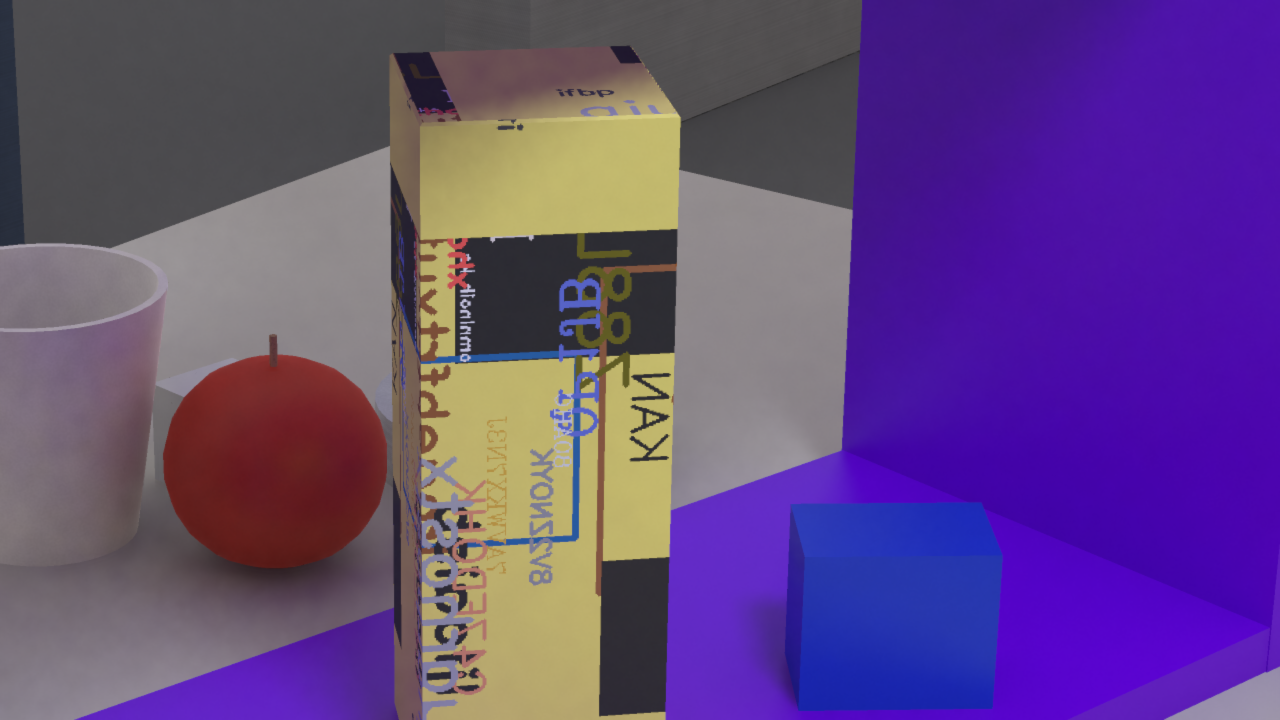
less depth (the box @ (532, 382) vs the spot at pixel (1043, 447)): the box @ (532, 382)
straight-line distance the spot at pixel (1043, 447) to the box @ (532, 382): 26.3 cm
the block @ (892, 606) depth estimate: 91.1 cm
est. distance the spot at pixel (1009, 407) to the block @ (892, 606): 14.7 cm
